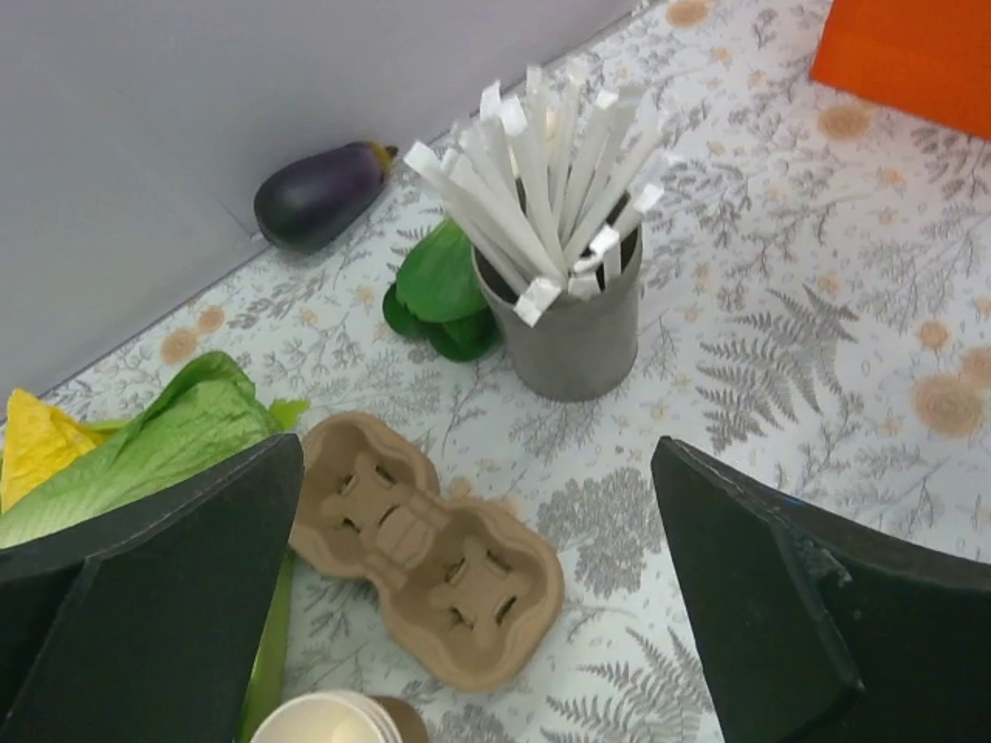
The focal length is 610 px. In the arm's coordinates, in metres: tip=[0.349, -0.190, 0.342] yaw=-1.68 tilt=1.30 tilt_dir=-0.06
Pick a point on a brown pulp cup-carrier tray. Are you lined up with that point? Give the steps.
Brown pulp cup-carrier tray: at (469, 584)
Where the gripper would land if lowered vertically: (556, 570)
Gap right in the image ≈ -0.063 m
Gap up in the image ≈ -0.004 m
Image right, in the arm's axes = (cos(yaw), sin(yaw)) = (cos(-1.68), sin(-1.68)) = (-0.109, -0.994)
Image up, in the arm's axes = (-sin(yaw), cos(yaw)) = (0.994, -0.109)
Move = gap right × image right + gap up × image up = -0.063 × (-0.109, -0.994) + (-0.004) × (0.994, -0.109) = (0.003, 0.063) m
Goal = tip + move = (0.349, -0.190) + (0.003, 0.063) = (0.352, -0.127) m
Distance to move = √(0.003² + 0.063²) = 0.063 m
Lined up (within 0.02 m)? 0.063 ≥ 0.02, so no
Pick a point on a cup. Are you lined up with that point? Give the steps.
Cup: at (576, 355)
Where the gripper would land if lowered vertically: (556, 570)
Gap right in the image ≈ 0.022 m
Gap up in the image ≈ 0.141 m
Image right, in the arm's axes = (cos(yaw), sin(yaw)) = (cos(-1.68), sin(-1.68)) = (-0.109, -0.994)
Image up, in the arm's axes = (-sin(yaw), cos(yaw)) = (0.994, -0.109)
Move = gap right × image right + gap up × image up = 0.022 × (-0.109, -0.994) + 0.141 × (0.994, -0.109) = (0.138, -0.037) m
Goal = tip + move = (0.349, -0.190) + (0.138, -0.037) = (0.487, -0.227) m
Distance to move = √(0.138² + (-0.037)²) = 0.143 m
Lined up (within 0.02 m)? 0.143 ≥ 0.02, so no
